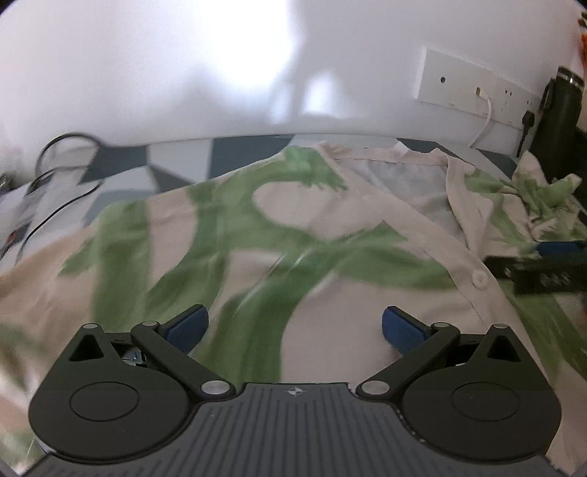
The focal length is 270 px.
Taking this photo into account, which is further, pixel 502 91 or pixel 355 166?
pixel 502 91

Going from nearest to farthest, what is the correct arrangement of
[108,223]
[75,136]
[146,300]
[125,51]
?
[146,300], [108,223], [125,51], [75,136]

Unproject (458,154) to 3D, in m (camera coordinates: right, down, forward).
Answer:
(0.271, -0.145, 0.382)

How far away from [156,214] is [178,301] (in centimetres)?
9.6

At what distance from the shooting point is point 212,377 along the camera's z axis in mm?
66

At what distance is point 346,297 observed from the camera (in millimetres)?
166

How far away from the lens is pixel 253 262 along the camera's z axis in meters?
0.18

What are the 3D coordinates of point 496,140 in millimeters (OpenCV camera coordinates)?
(414, -208, 421)

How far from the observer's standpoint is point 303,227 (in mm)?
211

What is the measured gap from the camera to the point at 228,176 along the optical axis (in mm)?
261

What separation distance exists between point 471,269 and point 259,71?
33.5 centimetres

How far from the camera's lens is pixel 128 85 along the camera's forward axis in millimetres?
280

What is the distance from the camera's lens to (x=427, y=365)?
0.229 ft

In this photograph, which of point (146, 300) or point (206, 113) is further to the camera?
point (206, 113)

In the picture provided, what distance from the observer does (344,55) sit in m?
0.31

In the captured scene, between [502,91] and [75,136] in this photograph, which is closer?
[75,136]

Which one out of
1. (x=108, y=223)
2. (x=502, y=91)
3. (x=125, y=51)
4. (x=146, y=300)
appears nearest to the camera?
(x=146, y=300)

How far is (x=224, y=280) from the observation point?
0.17 metres

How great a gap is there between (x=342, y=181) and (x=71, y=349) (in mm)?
253

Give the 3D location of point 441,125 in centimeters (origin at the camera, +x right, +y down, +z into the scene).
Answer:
(25.2, -20.1, 39.4)

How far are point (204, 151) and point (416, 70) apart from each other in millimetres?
333

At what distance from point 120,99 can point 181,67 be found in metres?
0.10

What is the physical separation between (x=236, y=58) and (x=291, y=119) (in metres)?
0.12
